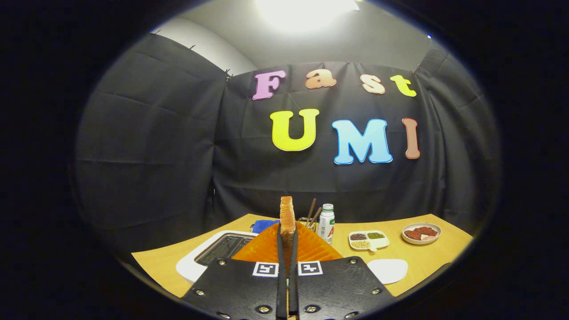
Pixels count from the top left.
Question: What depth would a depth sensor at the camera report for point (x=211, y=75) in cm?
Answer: 82 cm

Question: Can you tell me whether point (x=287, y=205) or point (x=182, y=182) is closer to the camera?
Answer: point (x=287, y=205)

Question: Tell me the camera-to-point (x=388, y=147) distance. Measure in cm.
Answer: 72 cm

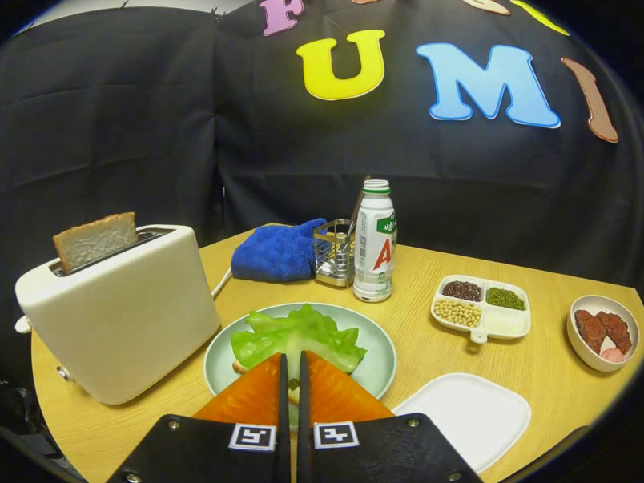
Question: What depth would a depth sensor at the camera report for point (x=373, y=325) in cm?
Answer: 29 cm

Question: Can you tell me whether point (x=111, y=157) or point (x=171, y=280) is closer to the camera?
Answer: point (x=171, y=280)

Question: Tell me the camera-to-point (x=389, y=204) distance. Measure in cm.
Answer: 36 cm

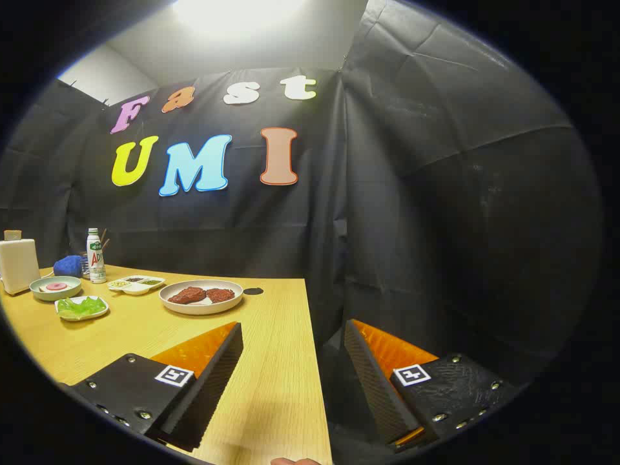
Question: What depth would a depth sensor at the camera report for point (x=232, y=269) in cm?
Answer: 71 cm

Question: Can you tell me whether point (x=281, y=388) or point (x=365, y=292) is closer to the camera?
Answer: point (x=281, y=388)

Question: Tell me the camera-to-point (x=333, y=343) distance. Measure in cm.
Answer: 64 cm

